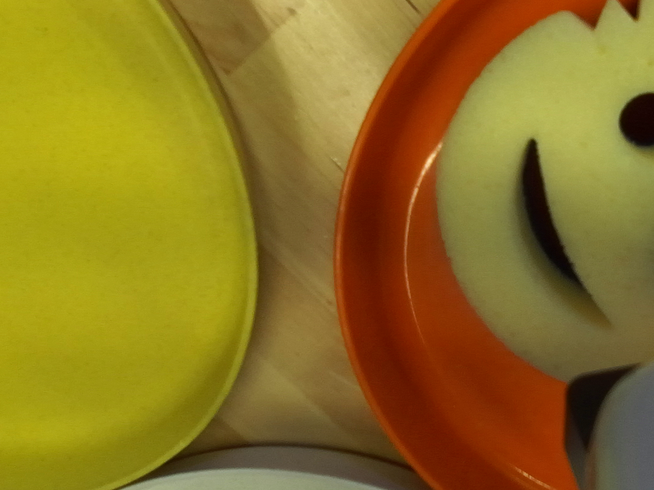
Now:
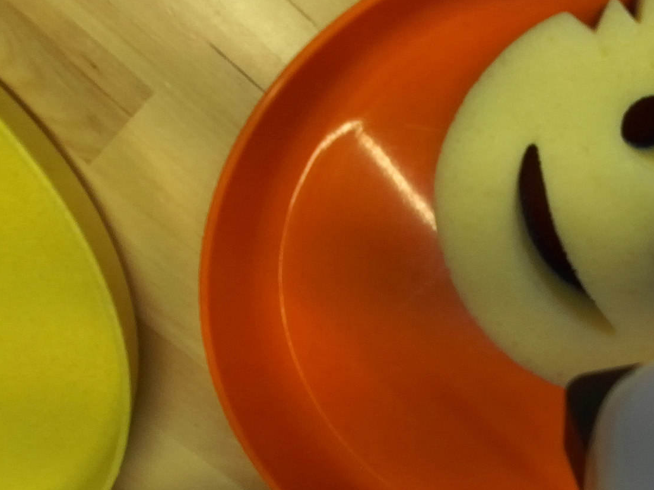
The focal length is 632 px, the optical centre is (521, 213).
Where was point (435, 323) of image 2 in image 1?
hidden
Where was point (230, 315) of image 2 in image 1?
[361, 238]
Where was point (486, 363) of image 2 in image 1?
hidden
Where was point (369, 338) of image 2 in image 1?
hidden
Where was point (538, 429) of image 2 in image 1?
hidden
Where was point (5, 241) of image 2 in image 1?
[134, 148]
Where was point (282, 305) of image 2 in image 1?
[406, 235]
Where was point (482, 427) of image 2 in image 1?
hidden
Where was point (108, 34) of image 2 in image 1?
out of view
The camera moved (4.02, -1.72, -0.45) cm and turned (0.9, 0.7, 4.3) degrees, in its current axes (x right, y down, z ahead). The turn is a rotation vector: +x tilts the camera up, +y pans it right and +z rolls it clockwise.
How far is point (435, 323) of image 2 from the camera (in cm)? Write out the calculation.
Same point in image 1: hidden, so can't triangulate
Depth by eye ~ 21.5 cm
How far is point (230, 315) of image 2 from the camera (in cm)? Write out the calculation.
Same point in image 1: (361, 238)
Lens distortion: small
With the camera's turn undone = (361, 238) rotated by (-0.9, -0.7, -4.3) degrees = (355, 260)
Parallax in x = 355 - 230 = 125 px
Pixels from centre = 355 - 521 = -166 px
Depth = (focal length * move right - pixels from centre * move ahead) / parallax = (632 * 4.02 - (-166) * (-0.45)) / 125 = (2540.64 - 74.7) / 125 = 2465.94 / 125 = 19.7 cm
